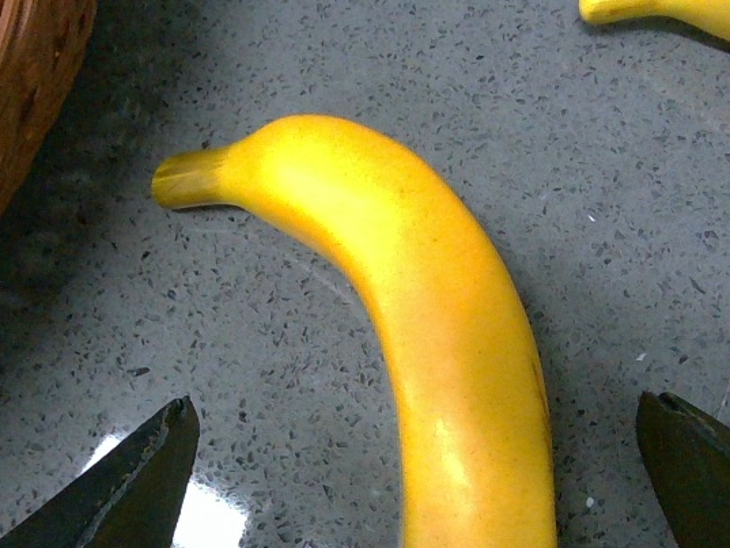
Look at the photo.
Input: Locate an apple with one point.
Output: Not in this picture.
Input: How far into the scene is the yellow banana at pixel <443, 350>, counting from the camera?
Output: Roughly 119 millimeters.
